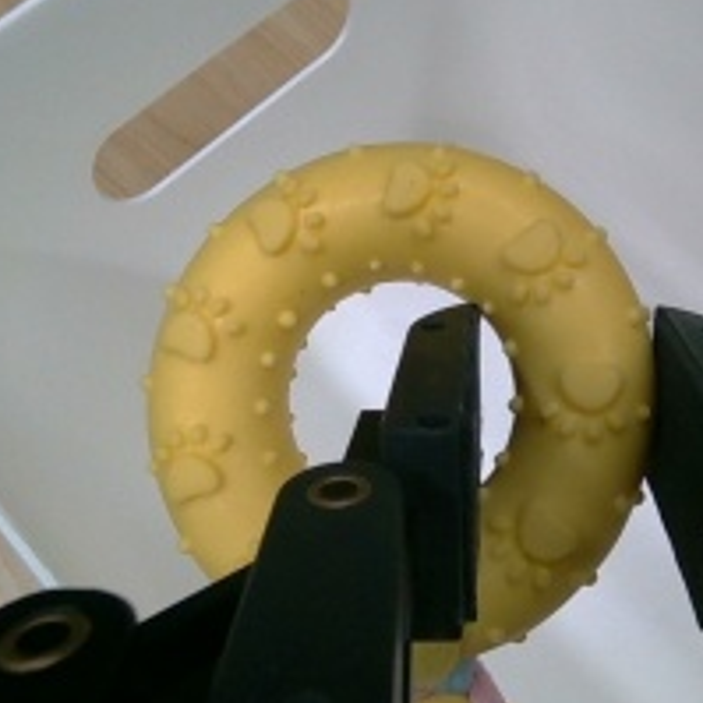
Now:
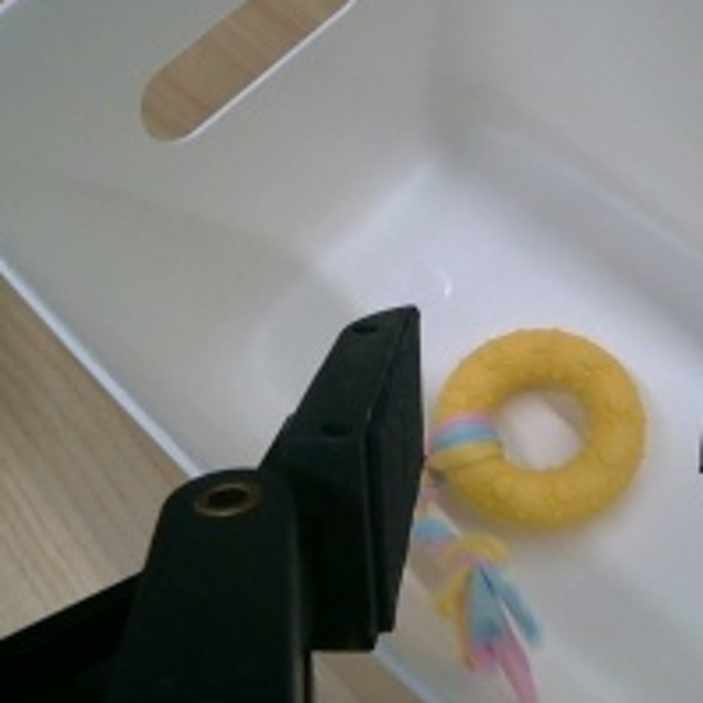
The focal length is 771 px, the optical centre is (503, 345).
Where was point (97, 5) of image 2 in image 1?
[39, 65]
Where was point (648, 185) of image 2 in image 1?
[638, 247]
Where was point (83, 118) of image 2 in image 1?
[22, 184]
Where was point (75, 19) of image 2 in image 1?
[14, 82]
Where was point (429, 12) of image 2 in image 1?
[414, 57]
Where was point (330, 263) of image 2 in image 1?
hidden
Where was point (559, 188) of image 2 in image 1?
hidden
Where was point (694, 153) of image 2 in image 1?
[689, 224]
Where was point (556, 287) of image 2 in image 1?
hidden
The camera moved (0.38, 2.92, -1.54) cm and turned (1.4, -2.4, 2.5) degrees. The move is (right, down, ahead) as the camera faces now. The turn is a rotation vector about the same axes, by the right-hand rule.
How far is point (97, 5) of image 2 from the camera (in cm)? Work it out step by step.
Match in image 1: (39, 65)
Lens distortion: small
Corrected for the turn = (39, 65) rotated by (-1.4, 2.4, -2.5) degrees = (75, 112)
Shift in y = 112 − 5 = 107 px
Pixels from centre = 112 − 345 = -233 px
Depth = (focal length × move down − pixels from centre × move ahead) ÷ shift = (771 × 2.92 − (-233) × (-1.54)) ÷ 107 = (2251.32 − 358.82) ÷ 107 = 1892.5 ÷ 107 = 17.7 cm
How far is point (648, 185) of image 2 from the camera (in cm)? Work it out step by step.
Match in image 1: (638, 247)
Lens distortion: small
Corrected for the turn = (638, 247) rotated by (-1.4, 2.4, -2.5) degrees = (667, 259)
Shift in y = 259 − 185 = 74 px
Pixels from centre = 259 − 345 = -86 px
Depth = (focal length × move down − pixels from centre × move ahead) ÷ shift = (771 × 2.92 − (-86) × (-1.54)) ÷ 74 = (2251.32 − 132.44) ÷ 74 = 2118.88 ÷ 74 = 28.6 cm
